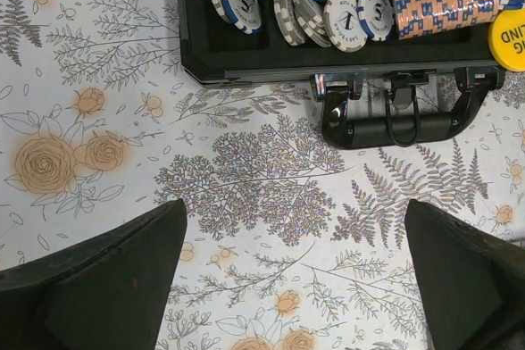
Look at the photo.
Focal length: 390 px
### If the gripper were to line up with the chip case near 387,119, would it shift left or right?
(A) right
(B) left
A

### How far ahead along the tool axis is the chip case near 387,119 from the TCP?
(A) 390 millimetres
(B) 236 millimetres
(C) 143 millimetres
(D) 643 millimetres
C

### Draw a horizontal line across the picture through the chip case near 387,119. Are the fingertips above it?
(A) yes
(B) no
B

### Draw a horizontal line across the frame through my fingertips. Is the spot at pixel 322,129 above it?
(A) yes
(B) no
A

